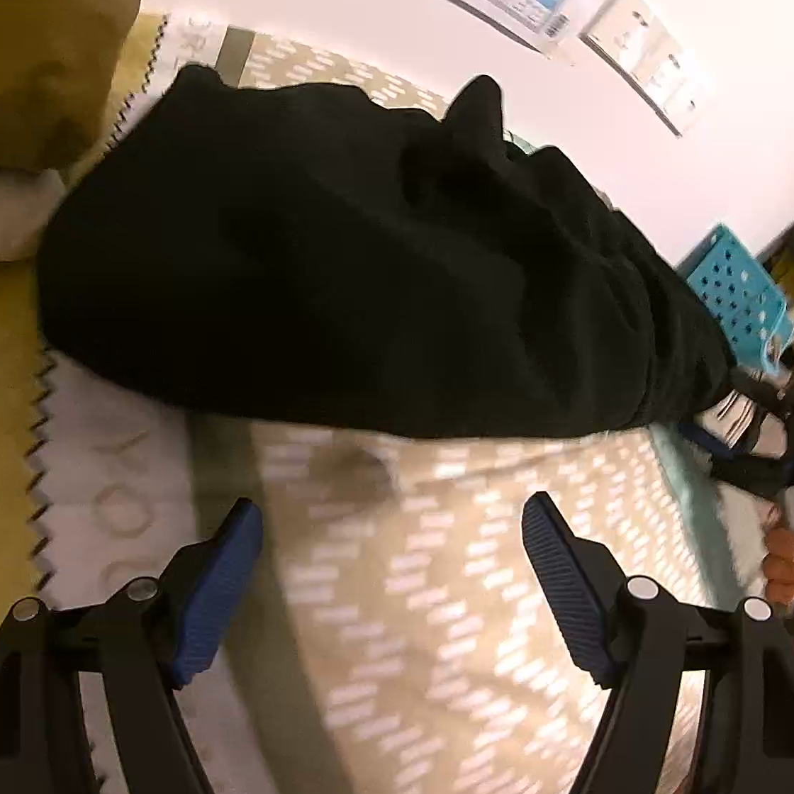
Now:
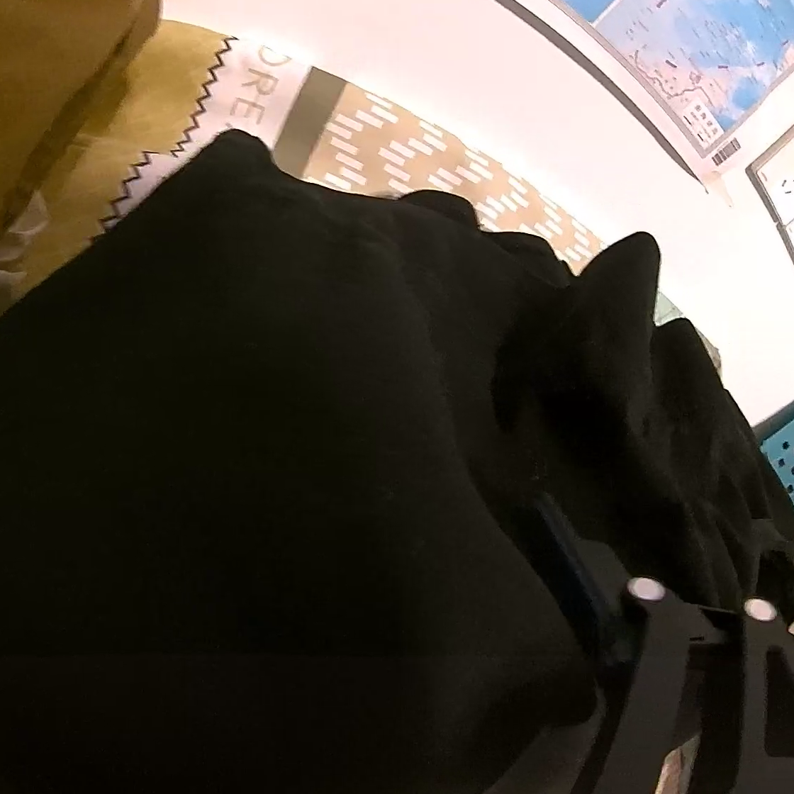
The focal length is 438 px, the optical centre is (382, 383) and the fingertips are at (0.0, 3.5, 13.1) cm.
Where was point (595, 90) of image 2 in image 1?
[436, 1]
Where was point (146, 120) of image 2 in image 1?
[116, 79]
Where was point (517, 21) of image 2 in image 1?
out of view
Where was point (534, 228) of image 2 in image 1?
[413, 106]
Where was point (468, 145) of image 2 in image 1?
[350, 59]
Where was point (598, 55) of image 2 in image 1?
out of view
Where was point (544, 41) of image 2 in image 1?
out of view
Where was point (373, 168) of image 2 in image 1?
[285, 83]
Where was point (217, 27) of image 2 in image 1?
[154, 10]
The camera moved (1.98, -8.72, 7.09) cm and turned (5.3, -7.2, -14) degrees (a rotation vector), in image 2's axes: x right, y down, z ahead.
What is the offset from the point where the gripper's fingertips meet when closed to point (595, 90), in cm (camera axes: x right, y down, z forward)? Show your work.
Same point in image 1: (436, 1)
Lens distortion: noticeable, but triangulation still works here
Without the rotation = (436, 1) rotated by (-5.3, 7.2, 14) degrees = (571, 84)
Shift in x = 571 - 595 = -24 px
Pixels from centre = 571 - 382 = 189 px
Depth = (focal length · move right - pixels from centre · move ahead) / shift = (438 · 1.98 - 189 · 7.09) / (-24) = (867.24 - 1340.01) / (-24) = -472.77 / (-24) = 19.7 cm
Right of the camera ≈ 12.9 cm
Down from the camera ≈ -17.7 cm
Offset = (right, down, depth) - fingertips = (12.9, -17.7, 19.7) - (0.0, 3.5, 13.1) = (12.9, -21.2, 6.6) cm
Between the fingers? no
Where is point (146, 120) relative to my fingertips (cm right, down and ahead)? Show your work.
Same point in image 1: (116, 79)
Lens distortion: too large to triangulate
Depth ≈ 18.1 cm
Right of the camera ≈ -12.9 cm
Down from the camera ≈ -14.4 cm
Offset = (right, down, depth) - fingertips = (-12.9, -14.4, 18.1) - (0.0, 3.5, 13.1) = (-12.9, -17.9, 5.0) cm
Between the fingers? no
